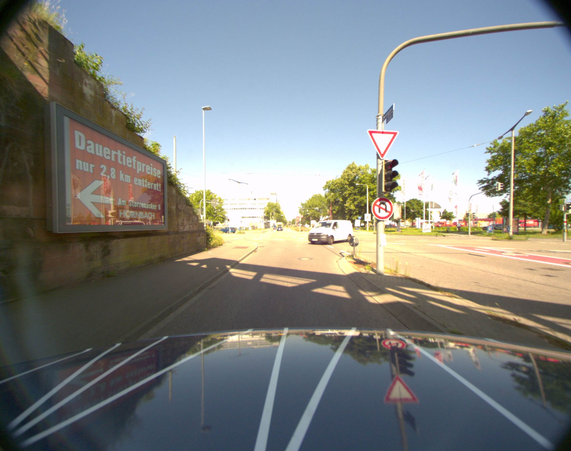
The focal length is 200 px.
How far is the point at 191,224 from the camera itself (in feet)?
36.2

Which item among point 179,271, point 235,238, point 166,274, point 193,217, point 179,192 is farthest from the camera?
point 235,238

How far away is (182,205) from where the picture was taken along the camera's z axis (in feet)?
32.8

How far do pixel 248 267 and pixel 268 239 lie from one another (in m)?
14.8

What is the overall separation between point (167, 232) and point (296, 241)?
537 inches

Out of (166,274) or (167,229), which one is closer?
(166,274)

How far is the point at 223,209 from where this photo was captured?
77.2 metres

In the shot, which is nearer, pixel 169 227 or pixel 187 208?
pixel 169 227

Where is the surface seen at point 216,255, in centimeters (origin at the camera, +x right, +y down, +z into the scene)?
(-378, 150, 1078)

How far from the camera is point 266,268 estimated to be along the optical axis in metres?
8.08

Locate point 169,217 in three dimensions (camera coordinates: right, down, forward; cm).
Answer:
(-523, -46, 893)

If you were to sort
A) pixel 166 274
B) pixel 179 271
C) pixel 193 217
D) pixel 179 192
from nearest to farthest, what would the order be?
pixel 166 274, pixel 179 271, pixel 179 192, pixel 193 217

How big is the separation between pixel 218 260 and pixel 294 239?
15.1m

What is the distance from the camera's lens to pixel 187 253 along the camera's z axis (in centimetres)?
1034

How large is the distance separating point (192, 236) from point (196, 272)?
4411 millimetres

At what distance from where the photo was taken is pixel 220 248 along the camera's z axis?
1374 cm

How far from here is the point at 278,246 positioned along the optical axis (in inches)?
621

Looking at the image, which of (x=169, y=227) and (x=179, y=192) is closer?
(x=169, y=227)

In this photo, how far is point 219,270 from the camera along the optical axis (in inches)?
289

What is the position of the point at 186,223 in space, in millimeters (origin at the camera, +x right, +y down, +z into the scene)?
(-5191, -239, 10399)

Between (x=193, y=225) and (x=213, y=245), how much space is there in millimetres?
2192

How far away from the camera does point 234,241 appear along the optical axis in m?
21.2

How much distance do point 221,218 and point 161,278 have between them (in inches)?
2902
